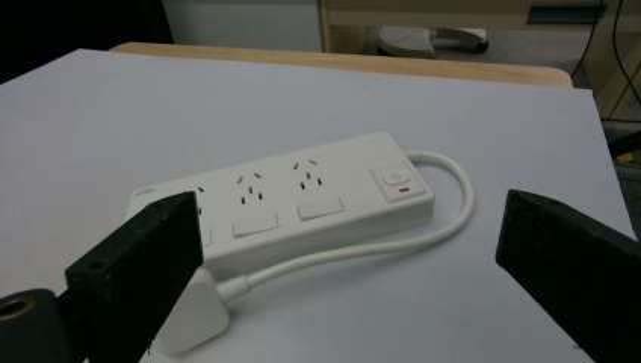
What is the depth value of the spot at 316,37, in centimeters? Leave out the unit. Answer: 145.0
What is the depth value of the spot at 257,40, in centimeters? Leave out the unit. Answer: 153.2
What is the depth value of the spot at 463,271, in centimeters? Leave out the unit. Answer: 20.4
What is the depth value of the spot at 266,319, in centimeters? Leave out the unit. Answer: 19.4
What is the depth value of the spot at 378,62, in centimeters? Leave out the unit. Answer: 47.9
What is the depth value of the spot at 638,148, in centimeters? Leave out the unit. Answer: 111.1
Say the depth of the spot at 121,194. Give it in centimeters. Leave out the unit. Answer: 29.1
